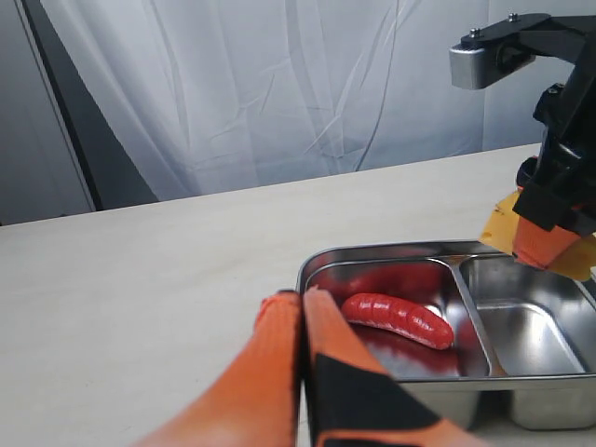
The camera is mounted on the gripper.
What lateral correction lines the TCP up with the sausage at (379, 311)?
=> 2.7 inches to the right
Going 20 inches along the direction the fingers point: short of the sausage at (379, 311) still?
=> No
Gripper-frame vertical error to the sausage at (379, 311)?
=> 6.0 inches down
